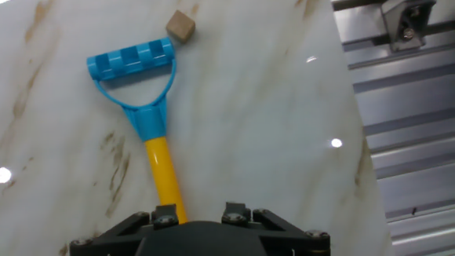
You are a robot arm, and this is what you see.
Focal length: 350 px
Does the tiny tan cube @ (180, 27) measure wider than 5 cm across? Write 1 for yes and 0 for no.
0
